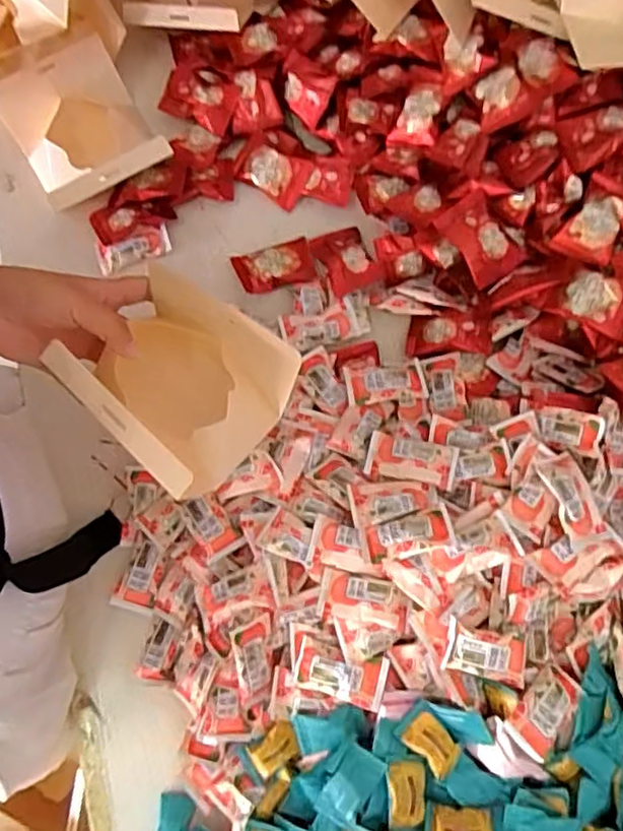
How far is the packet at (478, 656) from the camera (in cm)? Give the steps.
Edges: (446, 641), (525, 662)
True size ≈ 6.2 cm
Size in the image = √((525 − 446)² + (662 − 641)²) = 82 px
Focal length ≈ 630 px
Distance = focal length × true size ÷ size in the image = 630 × 6.2 ÷ 82 = 47.6 cm
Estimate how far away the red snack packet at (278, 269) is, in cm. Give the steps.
Edges: (238, 278), (312, 257)
True size ≈ 7.8 cm
Size in the image = √((312 − 238)² + (278 − 257)²) = 77 px
Distance = focal length × true size ÷ size in the image = 630 × 7.8 ÷ 77 = 63.8 cm
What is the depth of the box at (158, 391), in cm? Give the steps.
Edges: (54, 341), (205, 494)
True size ≈ 14.8 cm
Size in the image = √((205 − 54)² + (494 − 341)²) = 215 px
Distance = focal length × true size ÷ size in the image = 630 × 14.8 ÷ 215 = 43.4 cm
